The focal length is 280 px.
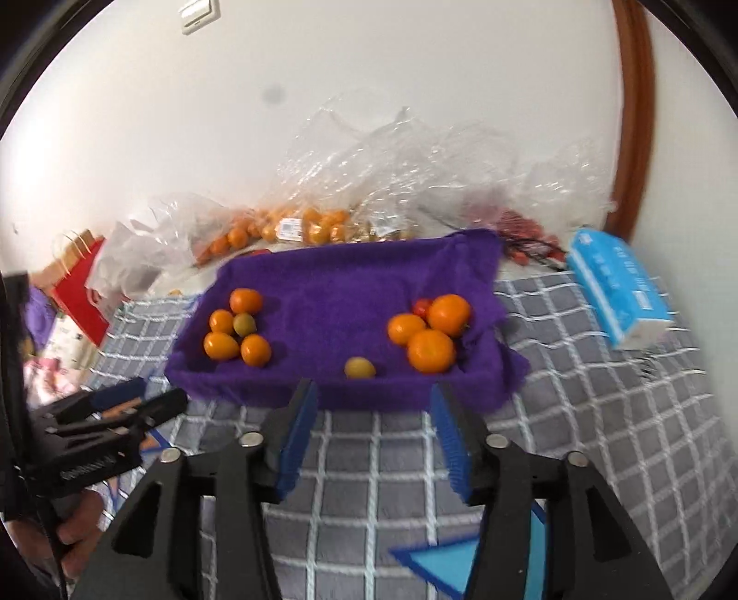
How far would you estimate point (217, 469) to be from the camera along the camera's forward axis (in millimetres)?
65

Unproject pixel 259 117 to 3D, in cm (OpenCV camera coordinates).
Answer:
(-20.8, -35.7, 39.3)

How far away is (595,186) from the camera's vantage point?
31.0 cm

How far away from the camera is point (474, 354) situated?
24.9 centimetres

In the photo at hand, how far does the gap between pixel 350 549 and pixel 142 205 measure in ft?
2.71

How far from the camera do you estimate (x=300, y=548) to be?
151 millimetres

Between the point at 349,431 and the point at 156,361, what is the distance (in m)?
0.28

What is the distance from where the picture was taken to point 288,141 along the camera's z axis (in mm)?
429

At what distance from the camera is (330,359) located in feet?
0.91

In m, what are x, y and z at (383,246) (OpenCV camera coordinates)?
(0.011, -0.088, 0.362)

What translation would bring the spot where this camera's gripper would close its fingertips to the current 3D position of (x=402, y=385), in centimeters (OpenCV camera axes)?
(2.1, 1.9, 8.5)

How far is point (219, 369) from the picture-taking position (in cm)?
27.8

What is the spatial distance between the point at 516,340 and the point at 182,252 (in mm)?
529

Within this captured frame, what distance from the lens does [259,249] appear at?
0.46m

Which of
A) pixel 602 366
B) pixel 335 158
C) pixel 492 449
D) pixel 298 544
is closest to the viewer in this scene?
pixel 492 449

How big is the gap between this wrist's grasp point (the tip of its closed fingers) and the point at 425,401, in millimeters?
108

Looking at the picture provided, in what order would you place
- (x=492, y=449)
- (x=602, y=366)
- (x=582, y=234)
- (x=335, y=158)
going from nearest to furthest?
(x=492, y=449) < (x=602, y=366) < (x=582, y=234) < (x=335, y=158)

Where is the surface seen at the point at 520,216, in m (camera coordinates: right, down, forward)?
(0.232, -0.156, 0.391)

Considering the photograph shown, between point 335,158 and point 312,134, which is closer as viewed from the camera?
point 312,134

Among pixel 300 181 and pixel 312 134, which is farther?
pixel 300 181

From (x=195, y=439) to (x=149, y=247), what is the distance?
12.36 inches

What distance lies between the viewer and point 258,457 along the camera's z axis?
0.07m

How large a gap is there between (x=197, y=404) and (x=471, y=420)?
28.4 centimetres

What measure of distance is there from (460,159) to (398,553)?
1.174 ft

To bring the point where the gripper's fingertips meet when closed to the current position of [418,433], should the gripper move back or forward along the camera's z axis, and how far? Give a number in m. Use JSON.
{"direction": "forward", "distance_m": 0.088}

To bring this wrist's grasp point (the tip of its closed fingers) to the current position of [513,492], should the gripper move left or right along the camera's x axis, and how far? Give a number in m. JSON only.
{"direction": "right", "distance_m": 0.033}

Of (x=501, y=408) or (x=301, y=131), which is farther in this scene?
(x=301, y=131)
